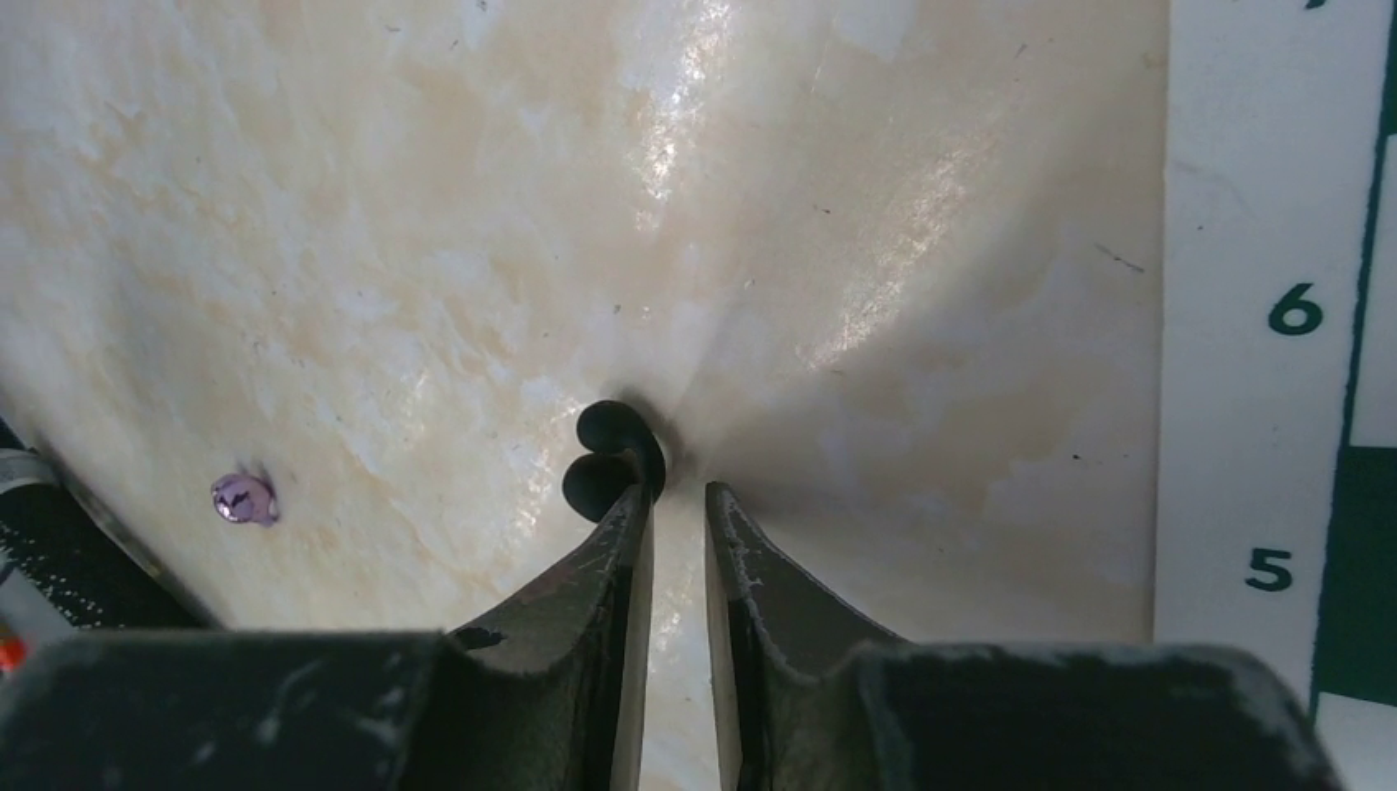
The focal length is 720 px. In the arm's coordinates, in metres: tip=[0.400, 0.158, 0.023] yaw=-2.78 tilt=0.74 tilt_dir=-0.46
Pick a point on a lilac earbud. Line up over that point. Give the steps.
Lilac earbud: pixel (244, 498)
Spot straight below the gripper: (696, 486)
Gap right in the image ≈ -0.200 m
Gap up in the image ≈ -0.059 m
Image right, in the arm's axes = (cos(yaw), sin(yaw)) = (cos(-2.78), sin(-2.78)) = (-0.935, -0.354)
Image up, in the arm's axes = (-sin(yaw), cos(yaw)) = (0.354, -0.935)
Move = gap right · image right + gap up · image up = -0.200 · (-0.935, -0.354) + (-0.059) · (0.354, -0.935) = (0.166, 0.126) m
Goal = tip + move = (0.400, 0.158) + (0.166, 0.126) = (0.566, 0.284) m
Length of the move = √(0.166² + 0.126²) = 0.208 m
Lined up to begin with (within 0.02 m)? 0.208 ≥ 0.02, so no
